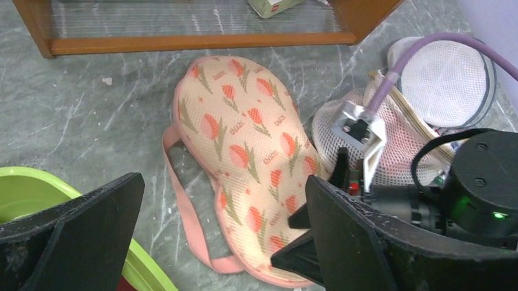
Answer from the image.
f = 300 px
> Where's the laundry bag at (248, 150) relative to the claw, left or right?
right
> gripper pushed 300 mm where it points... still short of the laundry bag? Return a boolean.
false
